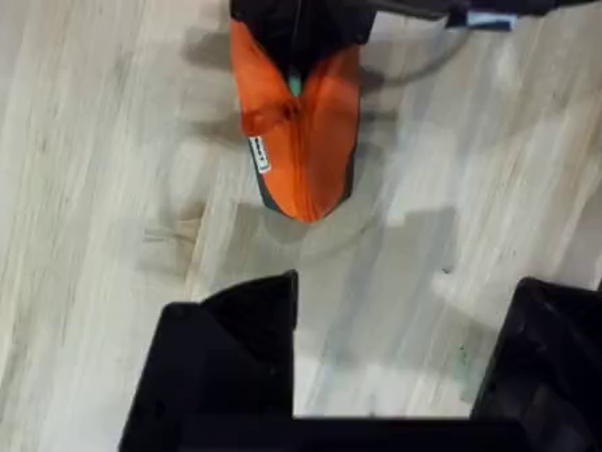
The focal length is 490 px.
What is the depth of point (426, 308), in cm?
44.3
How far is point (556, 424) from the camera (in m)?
0.333
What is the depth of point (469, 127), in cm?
41.9
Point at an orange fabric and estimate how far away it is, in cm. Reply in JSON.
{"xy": [304, 125], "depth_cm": 32.9}
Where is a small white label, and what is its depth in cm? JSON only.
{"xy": [255, 141], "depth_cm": 36.5}
